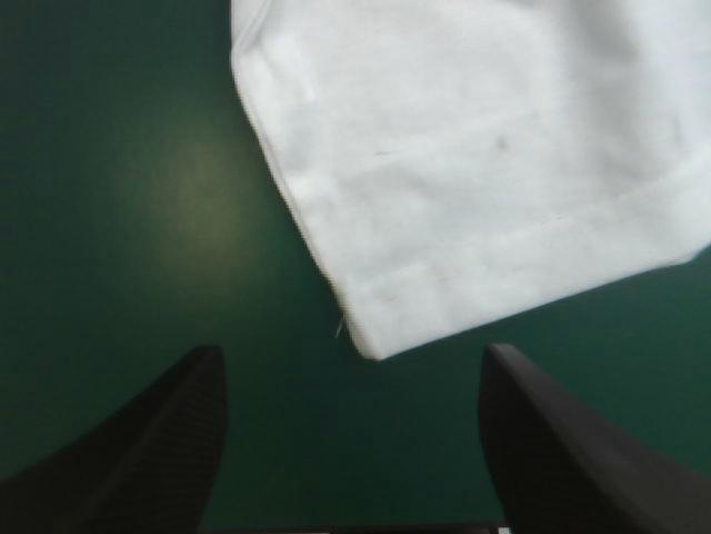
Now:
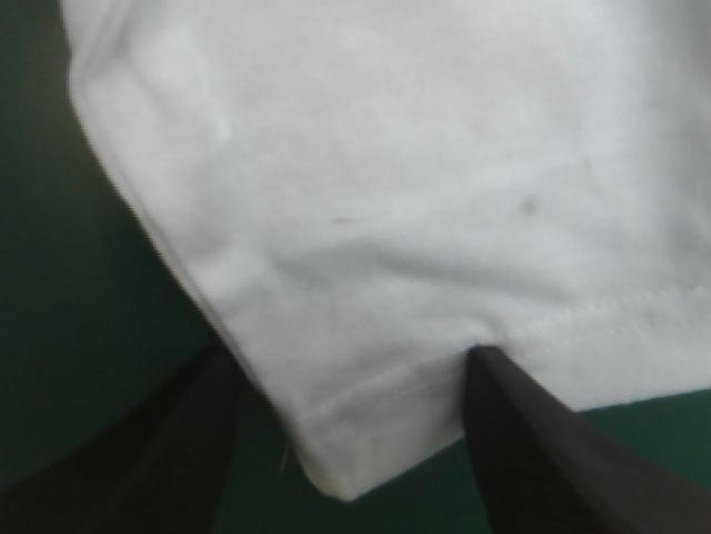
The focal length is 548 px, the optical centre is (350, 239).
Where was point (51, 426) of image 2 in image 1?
[200, 300]
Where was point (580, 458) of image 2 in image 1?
on the gripper
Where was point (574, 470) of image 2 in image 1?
on the gripper
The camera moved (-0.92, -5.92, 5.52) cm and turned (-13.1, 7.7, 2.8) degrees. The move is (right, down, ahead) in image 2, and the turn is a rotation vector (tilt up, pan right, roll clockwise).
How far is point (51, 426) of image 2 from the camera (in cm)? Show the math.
In image 1: (200, 300)
Lens distortion: small
With the camera's turn undone = (200, 300) rotated by (13.1, -7.7, -2.8) degrees = (117, 183)
Parallax in y = 183 - 426 = -243 px
Pixels from centre = 183 - 239 = -56 px
Depth = (focal length × move down - pixels from centre × move ahead) / parallax = (548 × (-5.92) - (-56) × 5.52) / (-243) = (-3244.16 - (-309.12)) / (-243) = -2935.04 / (-243) = 12.1 cm
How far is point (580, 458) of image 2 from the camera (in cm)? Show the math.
In image 1: it moves with the camera, so can't triangulate
Depth by eye ≈ 7.5 cm
